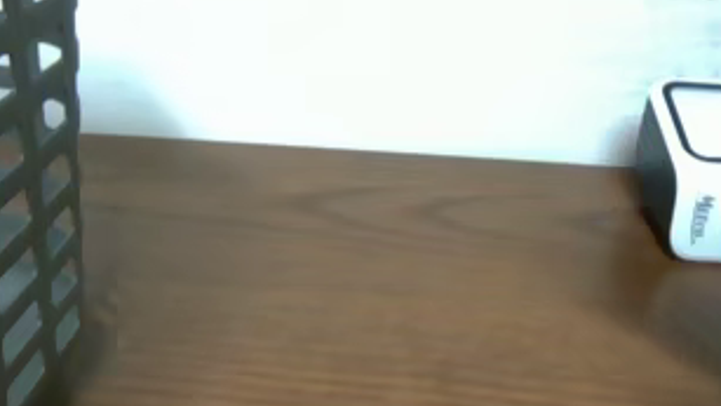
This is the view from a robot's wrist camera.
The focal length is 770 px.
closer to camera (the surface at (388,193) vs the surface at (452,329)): surface at (452,329)
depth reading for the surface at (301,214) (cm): 52
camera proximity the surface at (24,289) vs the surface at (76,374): surface at (24,289)
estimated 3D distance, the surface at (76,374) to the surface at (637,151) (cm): 42
